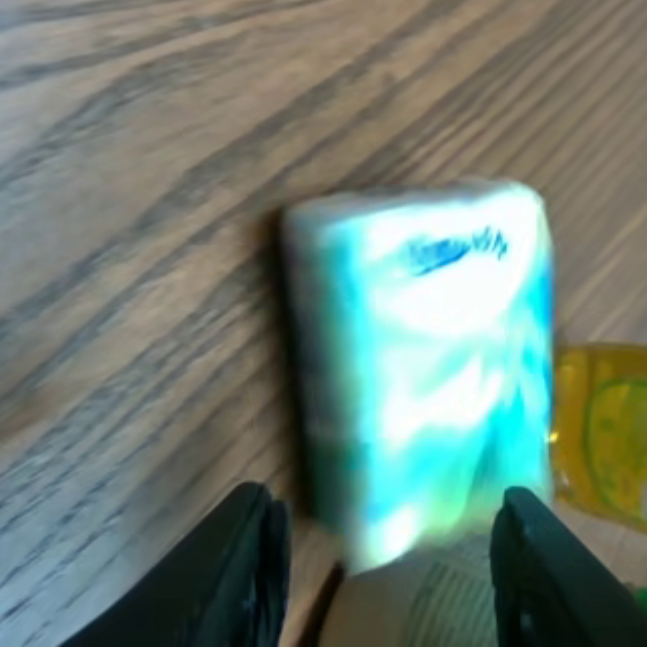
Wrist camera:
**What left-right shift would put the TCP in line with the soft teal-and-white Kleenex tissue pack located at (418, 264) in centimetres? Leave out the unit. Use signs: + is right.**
0.9

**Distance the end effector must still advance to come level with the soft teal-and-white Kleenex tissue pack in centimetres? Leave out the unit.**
4.6

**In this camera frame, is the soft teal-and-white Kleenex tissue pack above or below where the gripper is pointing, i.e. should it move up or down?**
up

